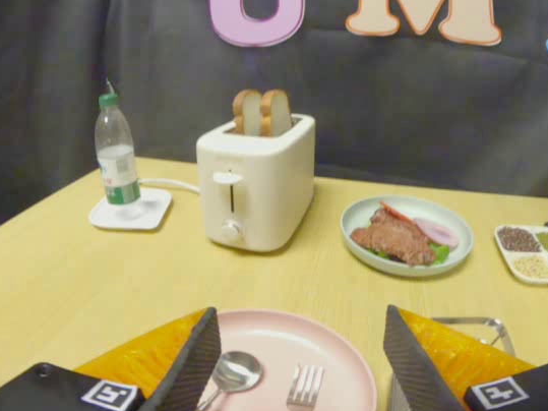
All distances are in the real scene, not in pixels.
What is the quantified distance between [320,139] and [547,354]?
2.193 ft

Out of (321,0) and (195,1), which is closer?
(321,0)

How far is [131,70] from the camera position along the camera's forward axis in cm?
83.9

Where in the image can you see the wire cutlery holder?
(476, 327)

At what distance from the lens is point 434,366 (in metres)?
0.085

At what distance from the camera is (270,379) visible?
0.274 meters

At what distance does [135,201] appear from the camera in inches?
21.46

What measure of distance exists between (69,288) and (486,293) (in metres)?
0.551

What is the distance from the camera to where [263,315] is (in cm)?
32.6

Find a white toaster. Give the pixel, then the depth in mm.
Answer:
(254, 185), 407 mm

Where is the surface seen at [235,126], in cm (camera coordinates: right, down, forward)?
(-5.8, -13.0, 47.1)

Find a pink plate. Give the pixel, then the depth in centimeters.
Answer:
[263,338], 31.8 centimeters

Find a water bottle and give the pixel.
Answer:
(117, 160)

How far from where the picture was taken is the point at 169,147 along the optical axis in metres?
0.914

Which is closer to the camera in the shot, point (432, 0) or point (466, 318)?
point (466, 318)

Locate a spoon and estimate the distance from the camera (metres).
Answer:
(233,373), 0.271 metres

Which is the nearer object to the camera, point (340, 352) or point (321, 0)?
point (340, 352)

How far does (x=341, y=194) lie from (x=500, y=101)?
426 mm

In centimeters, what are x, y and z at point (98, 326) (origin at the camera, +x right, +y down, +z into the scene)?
(-21.3, 16.7, 33.4)

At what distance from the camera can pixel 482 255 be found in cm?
41.9

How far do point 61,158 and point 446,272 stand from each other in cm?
105.2

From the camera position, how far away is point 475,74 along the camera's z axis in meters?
0.555
